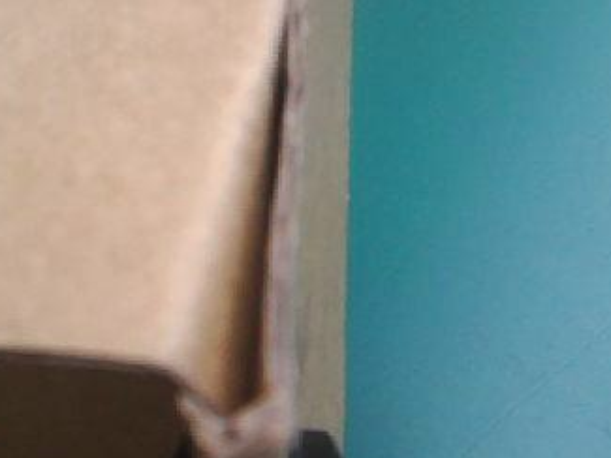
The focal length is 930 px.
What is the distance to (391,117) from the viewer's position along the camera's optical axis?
31.4 centimetres

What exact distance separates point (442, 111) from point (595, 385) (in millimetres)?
104

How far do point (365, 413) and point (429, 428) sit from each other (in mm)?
18

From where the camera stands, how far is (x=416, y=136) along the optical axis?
30.8 cm

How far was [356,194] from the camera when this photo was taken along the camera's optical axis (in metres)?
0.300

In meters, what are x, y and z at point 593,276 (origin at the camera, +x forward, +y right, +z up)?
(0.272, 0.082, -0.014)

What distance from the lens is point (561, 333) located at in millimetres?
265

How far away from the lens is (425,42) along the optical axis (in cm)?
32.8

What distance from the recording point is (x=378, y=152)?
0.307 m

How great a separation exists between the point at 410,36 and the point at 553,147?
0.067 metres

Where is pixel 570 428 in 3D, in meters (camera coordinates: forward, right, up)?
(0.251, 0.070, -0.053)

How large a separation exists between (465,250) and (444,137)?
43 millimetres

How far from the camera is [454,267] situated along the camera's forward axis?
281 millimetres

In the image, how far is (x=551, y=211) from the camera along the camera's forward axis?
0.286 m

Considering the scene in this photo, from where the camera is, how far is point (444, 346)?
0.268 m

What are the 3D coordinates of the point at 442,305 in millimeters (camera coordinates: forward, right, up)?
(275, 40, -22)
